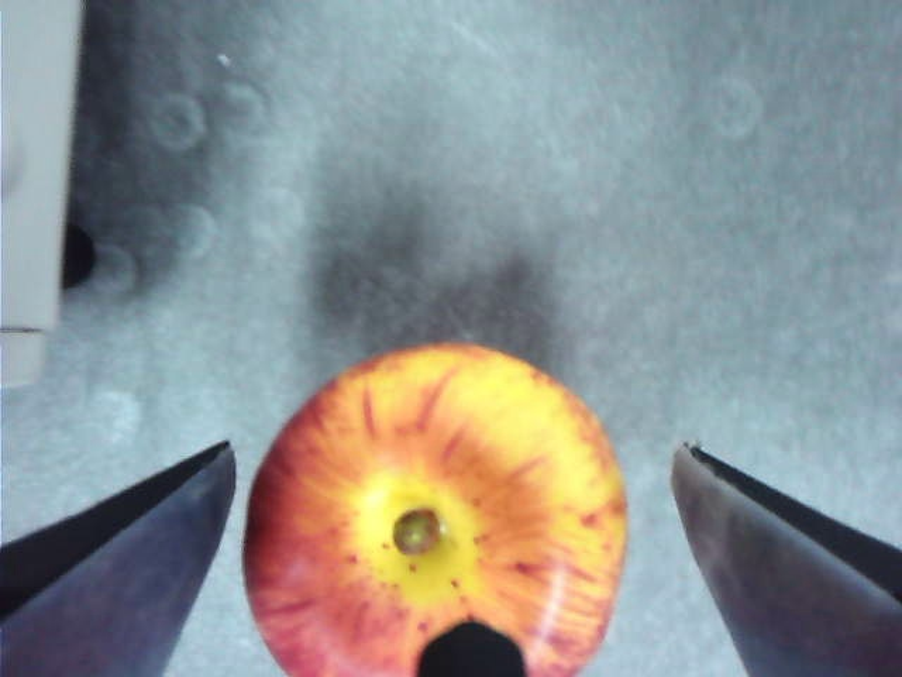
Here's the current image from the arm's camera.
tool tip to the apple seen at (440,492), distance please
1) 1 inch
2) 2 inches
1
